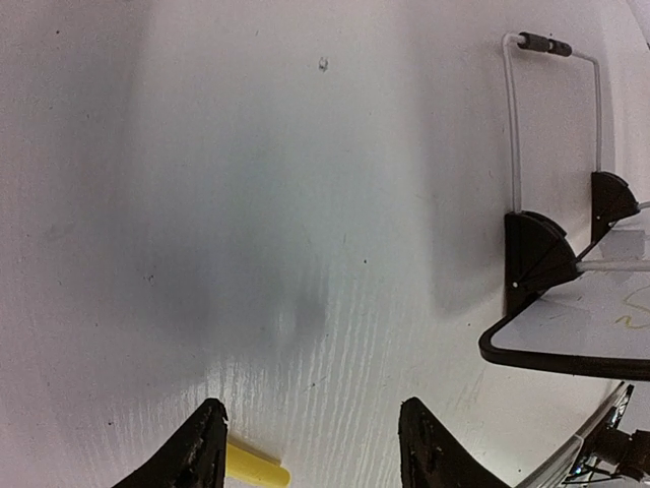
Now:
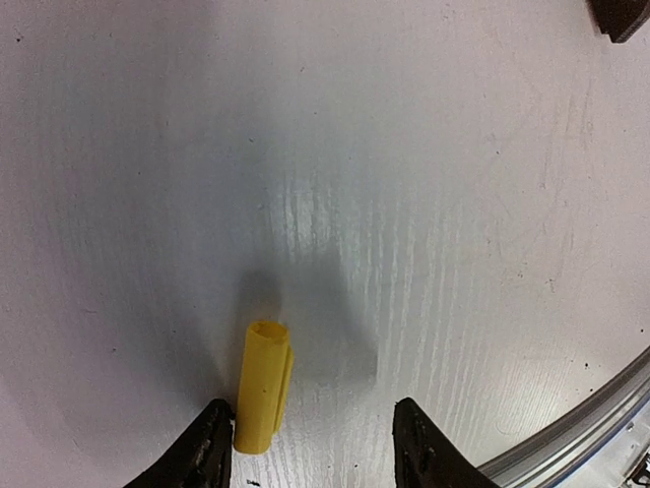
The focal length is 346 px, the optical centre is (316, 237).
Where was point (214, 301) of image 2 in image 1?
out of view
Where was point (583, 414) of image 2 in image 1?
out of view
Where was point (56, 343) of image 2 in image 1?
out of view
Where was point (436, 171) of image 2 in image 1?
[359, 461]
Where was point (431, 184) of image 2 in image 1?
[355, 467]
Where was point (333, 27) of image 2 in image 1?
[314, 413]
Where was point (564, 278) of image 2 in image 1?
hidden
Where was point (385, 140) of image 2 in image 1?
[333, 457]
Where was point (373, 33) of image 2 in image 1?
[337, 410]
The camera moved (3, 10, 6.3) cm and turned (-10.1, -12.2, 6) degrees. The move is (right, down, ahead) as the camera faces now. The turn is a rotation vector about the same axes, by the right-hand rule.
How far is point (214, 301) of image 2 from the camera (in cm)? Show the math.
In image 1: out of view, so can't triangulate
Estimated depth ≈ 8.7 cm
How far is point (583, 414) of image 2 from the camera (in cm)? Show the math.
In image 1: out of view, so can't triangulate
Estimated depth ≈ 18.0 cm
